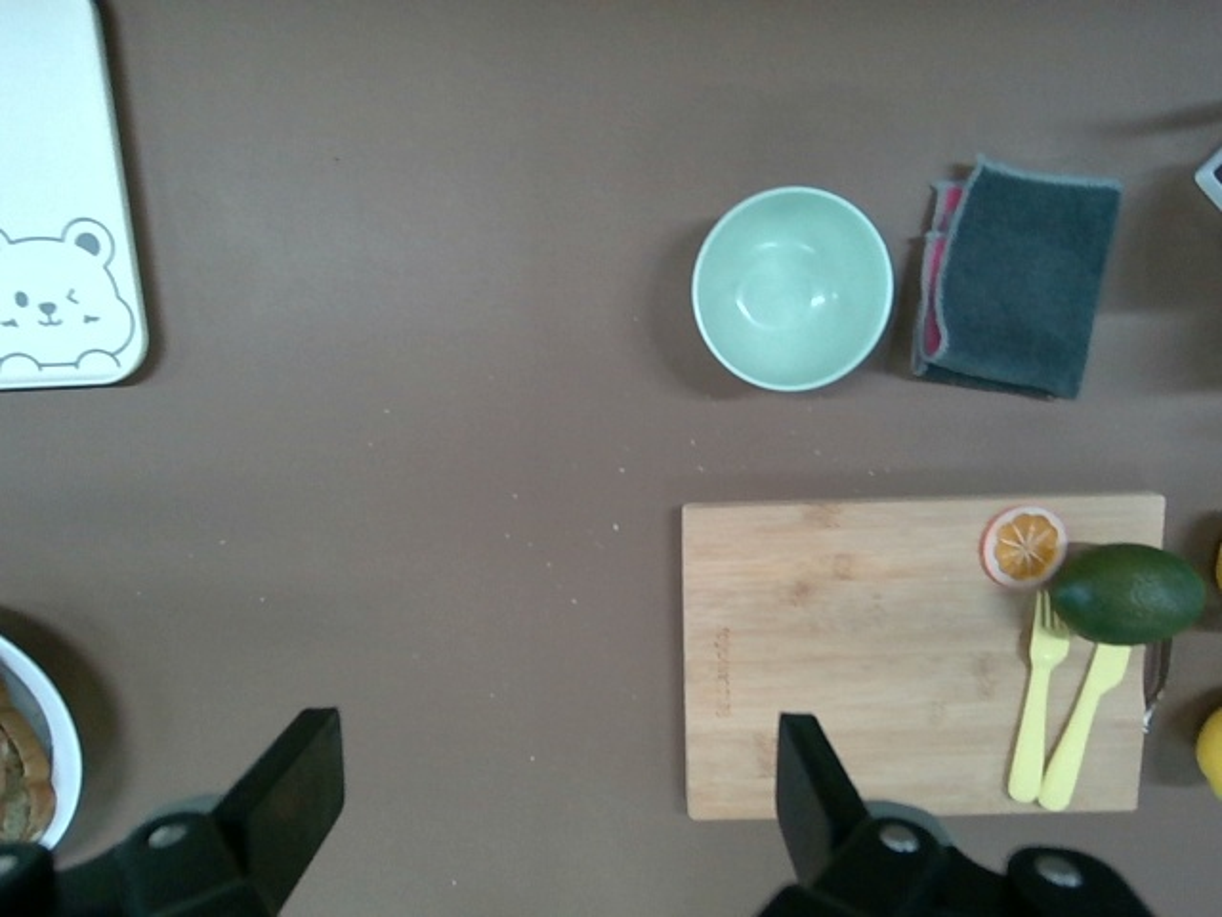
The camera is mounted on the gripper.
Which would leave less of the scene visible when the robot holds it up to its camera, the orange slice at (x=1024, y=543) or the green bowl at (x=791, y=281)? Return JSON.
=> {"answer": "the green bowl"}
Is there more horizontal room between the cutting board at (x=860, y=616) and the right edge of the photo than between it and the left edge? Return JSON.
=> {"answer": "no"}
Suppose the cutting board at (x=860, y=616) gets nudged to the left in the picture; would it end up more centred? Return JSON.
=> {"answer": "yes"}
